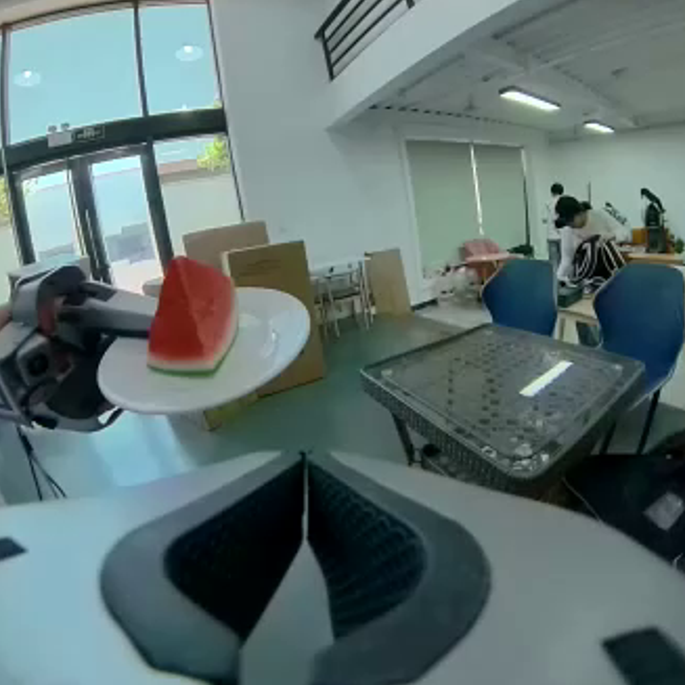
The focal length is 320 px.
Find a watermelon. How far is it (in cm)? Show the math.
Location: (195, 317)
Endpoints: (159, 309), (236, 329)
Size in pixels = √((236 − 159)² + (329 − 309)²) = 80 px
True size ≈ 5.1 cm
Depth = focal length × true size ÷ size in pixels = 320 × 5.1 ÷ 80 = 20.4 cm
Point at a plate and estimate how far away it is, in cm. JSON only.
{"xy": [254, 352], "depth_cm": 19.4}
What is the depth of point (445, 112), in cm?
417.8
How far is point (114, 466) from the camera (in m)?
1.649
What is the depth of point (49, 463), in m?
1.669
